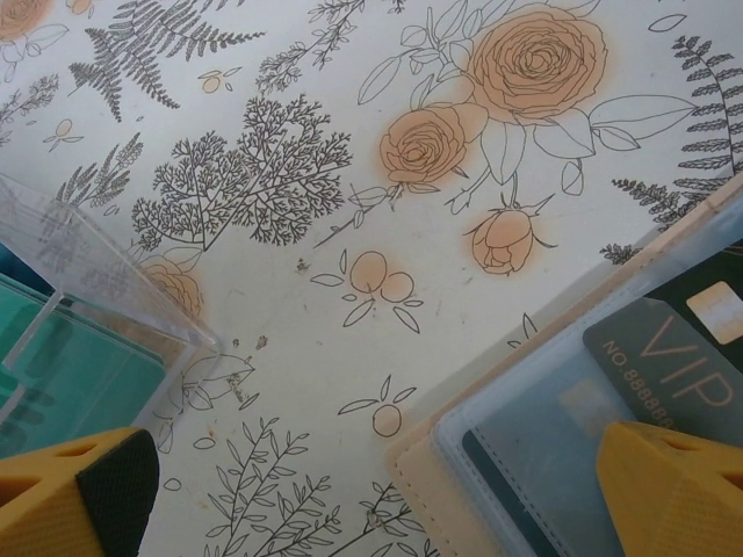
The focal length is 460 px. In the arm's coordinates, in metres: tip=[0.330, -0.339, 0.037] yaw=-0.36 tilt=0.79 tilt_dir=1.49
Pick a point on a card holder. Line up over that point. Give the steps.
Card holder: pixel (496, 472)
Where the gripper would land: (407, 442)
Gap right in the image ≈ 0.023 m
Gap up in the image ≈ -0.006 m
Image right, in the arm's axes = (cos(yaw), sin(yaw)) = (cos(-0.36), sin(-0.36)) = (0.936, -0.352)
Image up, in the arm's axes = (-sin(yaw), cos(yaw)) = (0.352, 0.936)
Move = gap right * image right + gap up * image up = 0.023 * (0.936, -0.352) + (-0.006) * (0.352, 0.936) = (0.019, -0.014) m
Target = tip + move = (0.330, -0.339) + (0.019, -0.014) = (0.349, -0.353) m
Distance to move = sqrt(0.019^2 + (-0.014)^2) = 0.024 m
Lined up already (within 0.02 m)? 0.024 >= 0.02, so no
